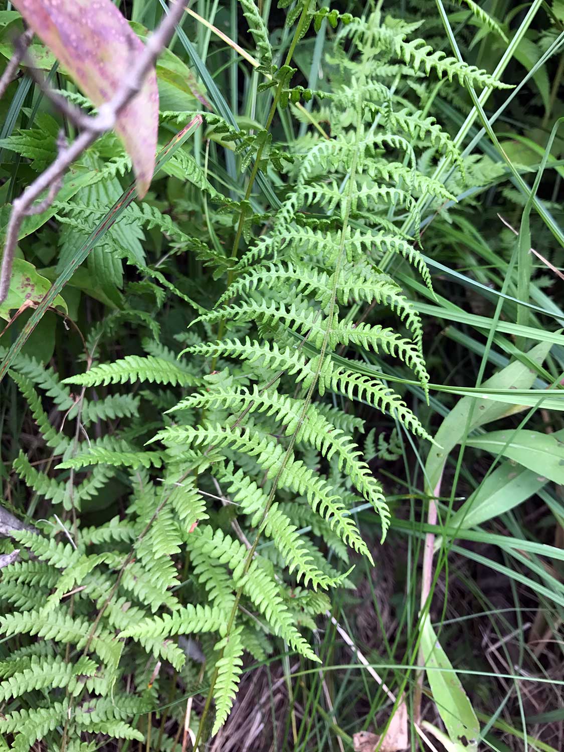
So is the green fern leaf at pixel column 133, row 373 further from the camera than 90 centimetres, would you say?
Nope.

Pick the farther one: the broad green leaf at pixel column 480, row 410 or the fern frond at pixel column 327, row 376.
It would be the broad green leaf.

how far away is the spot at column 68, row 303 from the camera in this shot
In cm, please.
About 43.6 centimetres from the camera.

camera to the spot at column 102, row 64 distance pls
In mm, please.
Estimated at 239 millimetres.

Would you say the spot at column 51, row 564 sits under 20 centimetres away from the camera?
Nope.

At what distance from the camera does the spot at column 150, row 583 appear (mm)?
Looks like 396 millimetres.

